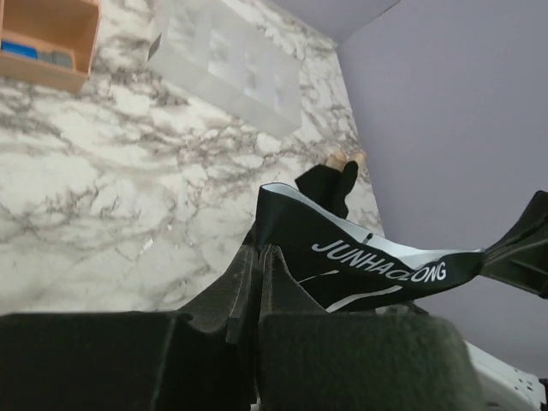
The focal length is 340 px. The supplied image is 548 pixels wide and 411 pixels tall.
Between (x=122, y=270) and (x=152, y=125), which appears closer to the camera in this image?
(x=122, y=270)

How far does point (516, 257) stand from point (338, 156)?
0.514 meters

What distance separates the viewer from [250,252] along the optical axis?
0.127m

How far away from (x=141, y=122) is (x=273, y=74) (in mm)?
357

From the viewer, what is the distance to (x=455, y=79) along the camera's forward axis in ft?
2.661

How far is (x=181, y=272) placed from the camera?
1.479ft

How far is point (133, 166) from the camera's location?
44.1 centimetres

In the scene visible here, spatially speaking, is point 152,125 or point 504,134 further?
point 504,134

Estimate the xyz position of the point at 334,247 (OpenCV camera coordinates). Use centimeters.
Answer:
(3.3, 2.1, 19.2)

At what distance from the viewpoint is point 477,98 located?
2.559ft

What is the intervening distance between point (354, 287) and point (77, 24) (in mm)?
421

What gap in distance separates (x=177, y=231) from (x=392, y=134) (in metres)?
0.685

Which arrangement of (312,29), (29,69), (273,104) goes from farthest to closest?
(312,29), (273,104), (29,69)

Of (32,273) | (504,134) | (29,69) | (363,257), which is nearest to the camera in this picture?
(363,257)

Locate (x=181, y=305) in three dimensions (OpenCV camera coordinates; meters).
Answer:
(-0.125, 0.125, 0.438)

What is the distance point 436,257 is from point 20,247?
399 mm

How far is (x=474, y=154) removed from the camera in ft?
2.575

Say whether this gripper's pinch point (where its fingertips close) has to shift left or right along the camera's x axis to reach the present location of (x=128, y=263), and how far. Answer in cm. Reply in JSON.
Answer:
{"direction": "left", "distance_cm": 17.3}

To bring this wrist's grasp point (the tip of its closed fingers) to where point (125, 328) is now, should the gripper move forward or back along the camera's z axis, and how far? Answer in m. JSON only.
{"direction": "back", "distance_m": 0.116}

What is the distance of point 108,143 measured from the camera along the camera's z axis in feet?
1.396

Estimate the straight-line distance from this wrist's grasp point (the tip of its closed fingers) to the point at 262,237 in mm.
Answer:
14

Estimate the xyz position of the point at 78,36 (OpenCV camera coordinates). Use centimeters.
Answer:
(-24.1, -21.0, 40.2)

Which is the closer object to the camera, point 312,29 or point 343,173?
point 343,173

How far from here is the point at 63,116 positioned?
1.295 ft

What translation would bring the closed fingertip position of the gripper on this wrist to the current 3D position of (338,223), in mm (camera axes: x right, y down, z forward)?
(41, -11, 36)

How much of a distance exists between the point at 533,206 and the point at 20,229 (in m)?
0.535

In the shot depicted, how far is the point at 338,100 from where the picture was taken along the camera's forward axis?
921 mm
